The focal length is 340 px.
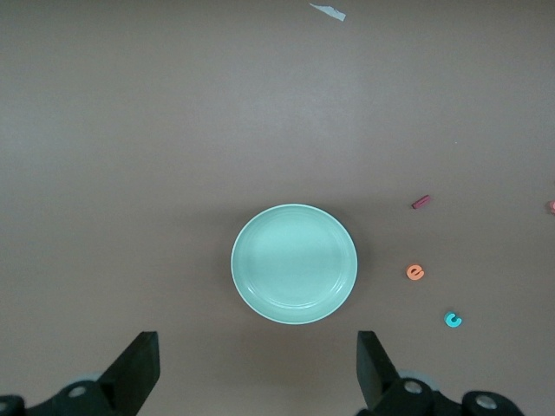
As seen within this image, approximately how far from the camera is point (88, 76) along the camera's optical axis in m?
0.517

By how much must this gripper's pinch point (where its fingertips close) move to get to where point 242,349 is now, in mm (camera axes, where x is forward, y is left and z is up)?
(418, 55, -178)

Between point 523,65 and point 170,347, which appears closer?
point 523,65

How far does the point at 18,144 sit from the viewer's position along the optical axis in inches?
21.36

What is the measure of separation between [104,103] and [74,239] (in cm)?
23.3

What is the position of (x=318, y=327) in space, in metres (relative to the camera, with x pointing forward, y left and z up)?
(0.567, -0.065, -0.195)

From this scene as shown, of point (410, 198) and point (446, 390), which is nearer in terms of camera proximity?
point (410, 198)

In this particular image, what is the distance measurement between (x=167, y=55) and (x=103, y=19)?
109mm

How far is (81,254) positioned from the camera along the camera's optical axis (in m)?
0.570

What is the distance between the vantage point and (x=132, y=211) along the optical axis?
55.1cm

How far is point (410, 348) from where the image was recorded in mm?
563

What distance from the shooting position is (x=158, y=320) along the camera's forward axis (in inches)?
22.93

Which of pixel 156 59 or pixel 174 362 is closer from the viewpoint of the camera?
pixel 156 59

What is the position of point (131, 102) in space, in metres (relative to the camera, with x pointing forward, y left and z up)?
(0.521, 0.232, 0.170)

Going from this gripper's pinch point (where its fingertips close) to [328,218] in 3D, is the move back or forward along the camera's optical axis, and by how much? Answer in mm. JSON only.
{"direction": "forward", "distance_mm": 352}

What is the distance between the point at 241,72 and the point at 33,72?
0.328 m

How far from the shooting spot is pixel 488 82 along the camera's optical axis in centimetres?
48.6

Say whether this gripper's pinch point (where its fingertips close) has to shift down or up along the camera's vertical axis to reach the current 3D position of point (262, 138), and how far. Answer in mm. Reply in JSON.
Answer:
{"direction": "up", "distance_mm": 176}

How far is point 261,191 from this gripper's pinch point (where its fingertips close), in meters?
0.382

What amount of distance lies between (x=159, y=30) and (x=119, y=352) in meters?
0.544

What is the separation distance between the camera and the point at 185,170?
0.534 meters

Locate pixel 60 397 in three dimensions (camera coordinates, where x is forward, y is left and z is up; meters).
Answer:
(0.102, 0.067, -0.057)

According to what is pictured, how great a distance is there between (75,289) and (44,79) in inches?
13.70

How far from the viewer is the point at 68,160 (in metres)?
0.543

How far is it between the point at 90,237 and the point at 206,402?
35.8 cm
